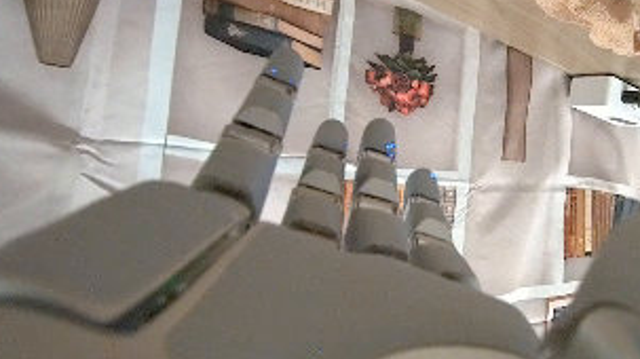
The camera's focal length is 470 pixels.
What depth would a depth sensor at the camera report for point (603, 186) (cm)? A rough figure will do. Use a full sentence. Answer: From the look of it, point (603, 186) is 73 cm from the camera.
What depth would a depth sensor at the camera report for point (140, 108) (cm)? A rough figure will do. Use a full sentence. Answer: From the look of it, point (140, 108) is 45 cm from the camera.
What depth would a depth sensor at the camera report for point (488, 246) (cm)? A rough figure will do. Use a full sentence. Answer: From the look of it, point (488, 246) is 62 cm from the camera.
